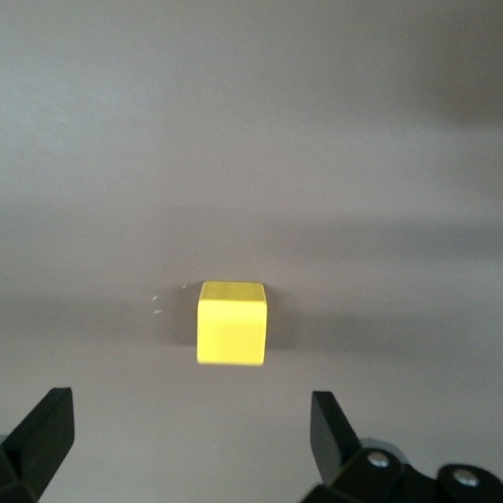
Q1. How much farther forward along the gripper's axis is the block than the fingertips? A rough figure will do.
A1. 0.12 meters

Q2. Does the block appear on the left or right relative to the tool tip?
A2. right

